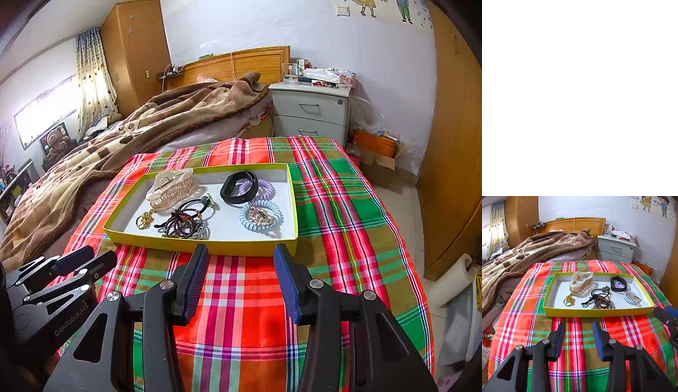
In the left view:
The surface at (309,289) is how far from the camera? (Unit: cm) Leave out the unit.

7.2

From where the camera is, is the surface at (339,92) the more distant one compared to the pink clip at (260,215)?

yes

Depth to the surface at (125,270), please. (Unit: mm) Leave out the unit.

211

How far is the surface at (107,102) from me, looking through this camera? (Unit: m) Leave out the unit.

1.771

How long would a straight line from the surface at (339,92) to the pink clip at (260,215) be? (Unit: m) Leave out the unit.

0.770

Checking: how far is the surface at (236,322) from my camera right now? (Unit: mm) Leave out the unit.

155

